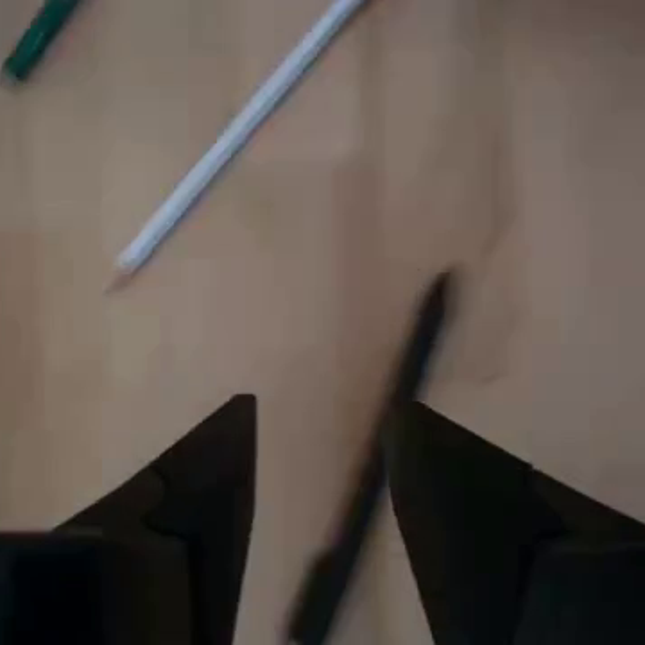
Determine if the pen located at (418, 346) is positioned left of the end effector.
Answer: No
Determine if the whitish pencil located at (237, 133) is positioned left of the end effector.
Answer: Yes
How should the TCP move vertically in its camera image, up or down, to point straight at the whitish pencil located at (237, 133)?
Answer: Up
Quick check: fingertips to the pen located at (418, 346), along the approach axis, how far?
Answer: 8.0cm
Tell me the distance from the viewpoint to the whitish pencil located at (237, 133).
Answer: 20.1cm
